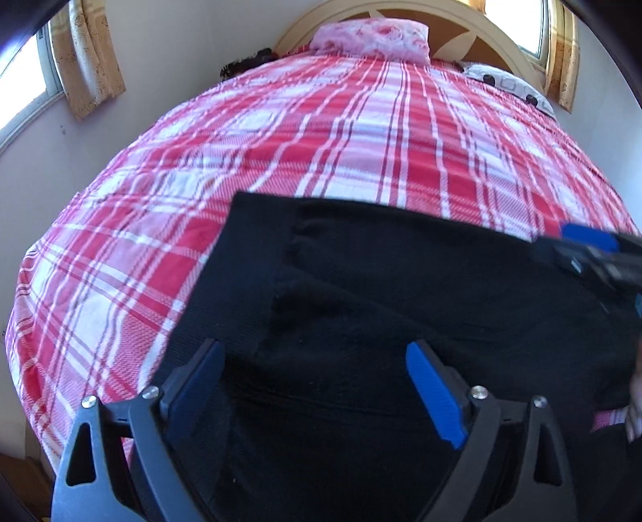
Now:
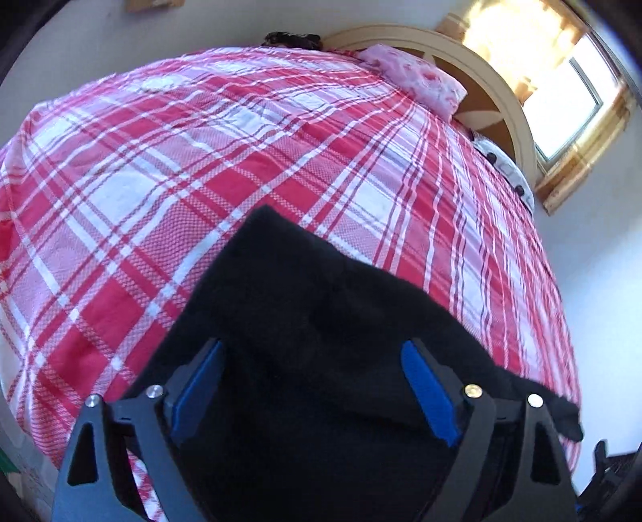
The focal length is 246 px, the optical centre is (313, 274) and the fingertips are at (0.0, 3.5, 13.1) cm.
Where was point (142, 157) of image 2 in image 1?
[99, 278]
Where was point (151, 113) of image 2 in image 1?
[102, 225]
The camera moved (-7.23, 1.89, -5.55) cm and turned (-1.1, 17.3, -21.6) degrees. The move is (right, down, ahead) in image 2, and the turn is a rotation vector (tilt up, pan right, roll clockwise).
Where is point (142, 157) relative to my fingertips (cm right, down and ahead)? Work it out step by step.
In image 1: (99, 278)
Lens distortion: too large to triangulate
Estimated depth ≈ 14.9 cm
Right of the camera ≈ -14.1 cm
Down from the camera ≈ -9.6 cm
From the fingertips = (right, down, depth) - fingertips = (-14.1, -9.6, 14.9) - (0.0, 3.5, 13.1) = (-14.1, -13.1, 1.8) cm
Between the fingers? no
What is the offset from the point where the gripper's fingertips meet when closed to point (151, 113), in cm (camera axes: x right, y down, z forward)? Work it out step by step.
In image 1: (102, 225)
Lens distortion: too large to triangulate
Estimated depth ≈ 17.4 cm
Right of the camera ≈ -17.0 cm
Down from the camera ≈ -16.8 cm
From the fingertips = (right, down, depth) - fingertips = (-17.0, -16.8, 17.4) - (0.0, 3.5, 13.1) = (-17.0, -20.3, 4.3) cm
Between the fingers? no
